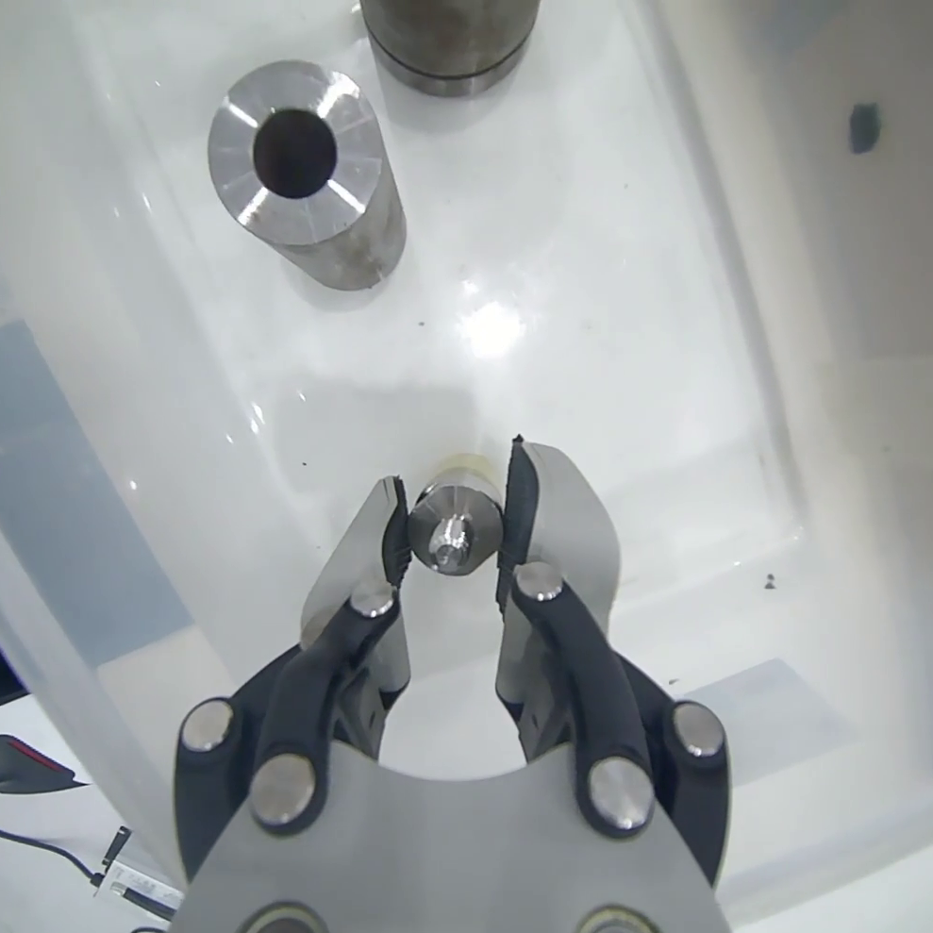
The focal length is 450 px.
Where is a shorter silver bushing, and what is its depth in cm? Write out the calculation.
Location: (296, 157)
Edges: (222, 203), (386, 156)
Apparent size = sqrt((386 - 222)^2 + (203 - 156)^2) = 171 px
Actual size: about 3.7 cm
Distance = focal length * actual size / apparent size = 450 * 3.7 / 171 = 9.7 cm
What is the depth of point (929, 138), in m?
0.077
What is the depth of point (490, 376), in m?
0.153
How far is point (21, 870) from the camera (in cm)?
75.1
